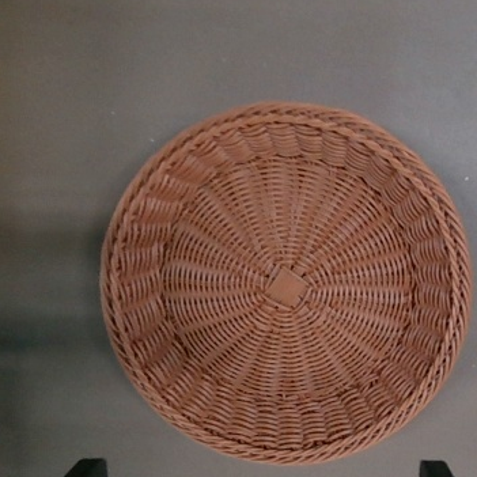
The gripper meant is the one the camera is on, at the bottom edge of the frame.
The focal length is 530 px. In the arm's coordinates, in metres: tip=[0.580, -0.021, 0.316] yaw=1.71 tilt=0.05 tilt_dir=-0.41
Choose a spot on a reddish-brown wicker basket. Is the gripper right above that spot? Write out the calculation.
Reddish-brown wicker basket: pixel (286, 277)
Where the gripper would land: (299, 287)
Offset right in the picture ≈ -0.011 m
Offset up in the picture ≈ 0.008 m
Picture right, in the arm's axes = (cos(yaw), sin(yaw)) = (cos(1.71), sin(1.71)) = (-0.139, 0.990)
Picture up, in the arm's axes = (-sin(yaw), cos(yaw)) = (-0.990, -0.139)
Move = offset right × picture right + offset up × picture up = -0.011 × (-0.139, 0.990) + 0.008 × (-0.990, -0.139) = (-0.006, -0.012) m
Target = tip + move = (0.580, -0.021) + (-0.006, -0.012) = (0.574, -0.033) m
Length of the move = √((-0.006)² + (-0.012)²) = 0.013 m
Lined up (within 0.02 m)? 0.013 < 0.02, so yes
